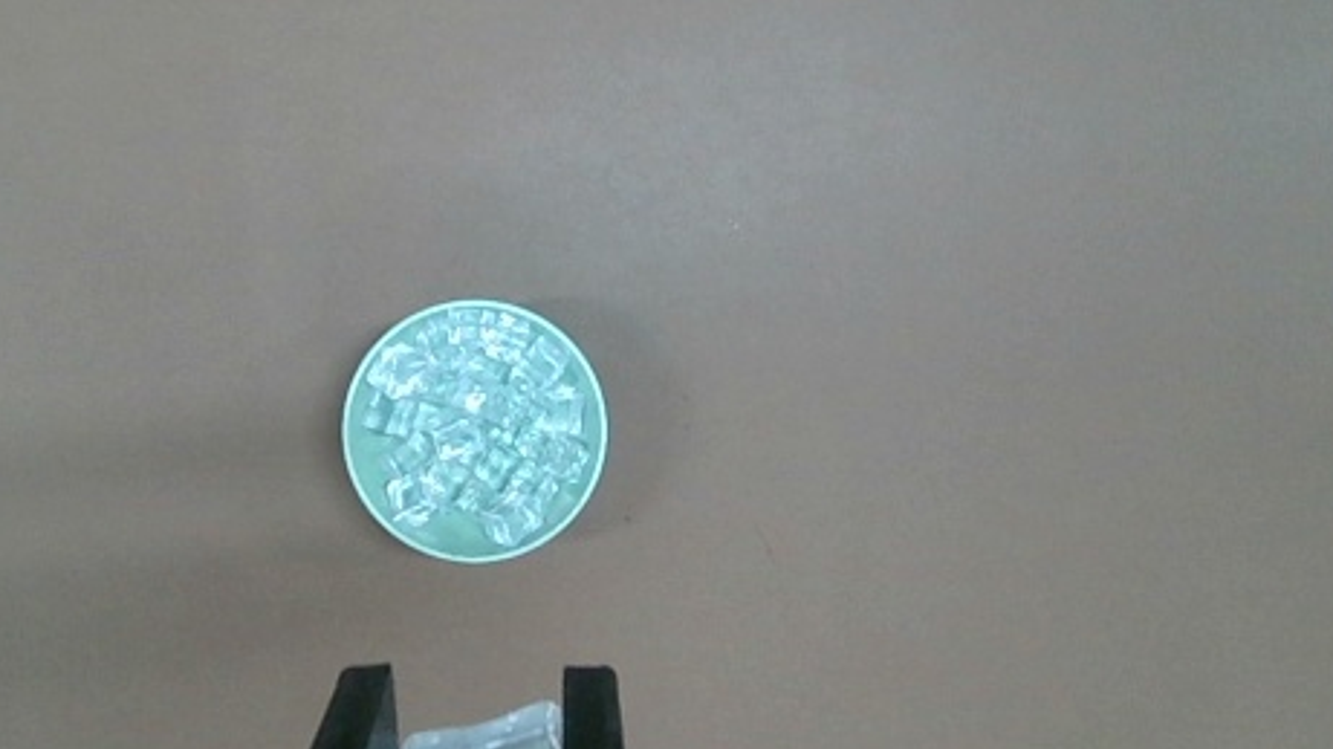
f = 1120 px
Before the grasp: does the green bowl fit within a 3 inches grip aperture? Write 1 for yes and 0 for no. 0
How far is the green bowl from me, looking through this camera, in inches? around 23.4 inches
